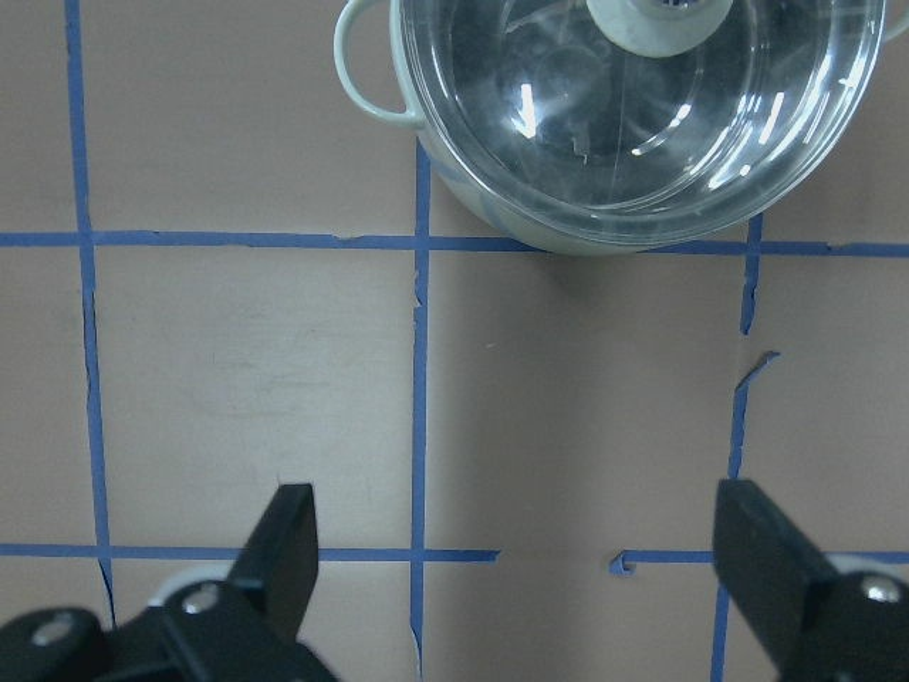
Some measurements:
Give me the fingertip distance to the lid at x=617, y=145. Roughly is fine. 33 cm from the fingertips.
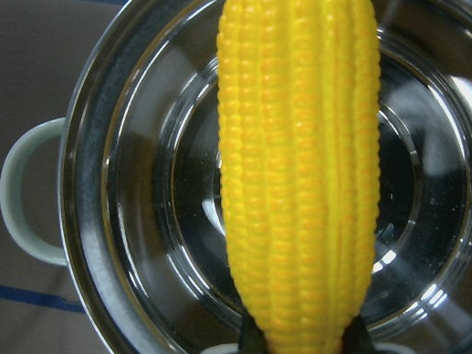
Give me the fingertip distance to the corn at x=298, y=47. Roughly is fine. 10 cm from the fingertips.
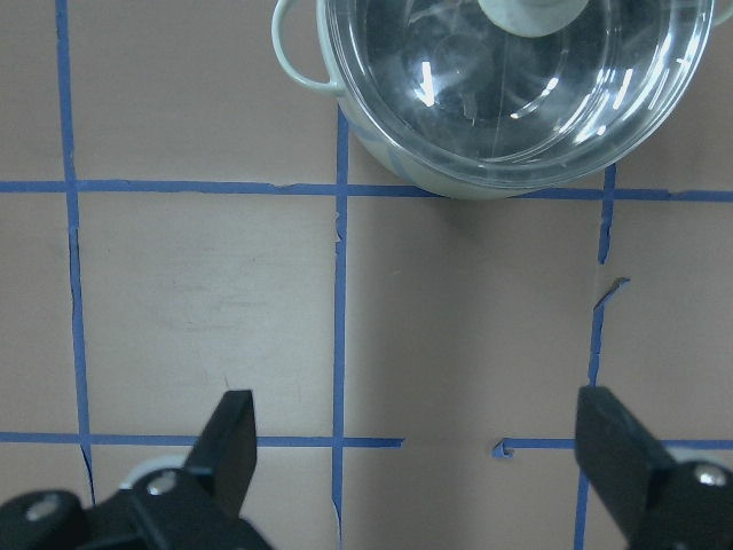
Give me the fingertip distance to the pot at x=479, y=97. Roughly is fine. 33 cm from the fingertips.
